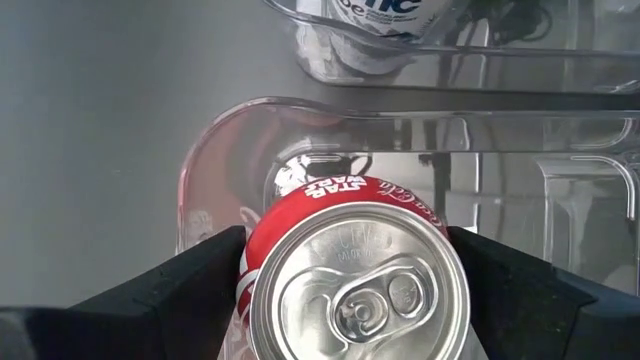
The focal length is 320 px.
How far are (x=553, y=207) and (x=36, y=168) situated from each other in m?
0.33

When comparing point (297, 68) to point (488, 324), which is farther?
point (297, 68)

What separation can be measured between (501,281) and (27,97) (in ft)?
0.92

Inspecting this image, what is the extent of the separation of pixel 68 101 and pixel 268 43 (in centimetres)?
13.5

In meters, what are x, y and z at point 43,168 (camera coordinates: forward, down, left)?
(0.209, -0.010, 0.182)

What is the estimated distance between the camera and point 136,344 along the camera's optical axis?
0.172 feet

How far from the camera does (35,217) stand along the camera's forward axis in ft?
0.69

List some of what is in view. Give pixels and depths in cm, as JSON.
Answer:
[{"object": "red can", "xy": [356, 270], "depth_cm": 7.7}]

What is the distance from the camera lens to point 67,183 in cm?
20.9

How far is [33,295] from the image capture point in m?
0.21

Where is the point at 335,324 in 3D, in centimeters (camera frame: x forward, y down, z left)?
(7.6, 3.3, -0.3)

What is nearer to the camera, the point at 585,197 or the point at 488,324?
the point at 488,324

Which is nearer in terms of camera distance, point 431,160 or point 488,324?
point 488,324

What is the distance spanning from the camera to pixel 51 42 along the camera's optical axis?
0.21 m

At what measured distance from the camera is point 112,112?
20.7 centimetres

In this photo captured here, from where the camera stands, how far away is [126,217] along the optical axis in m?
0.21

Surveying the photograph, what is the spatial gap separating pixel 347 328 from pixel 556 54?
0.718ft

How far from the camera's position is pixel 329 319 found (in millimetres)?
76
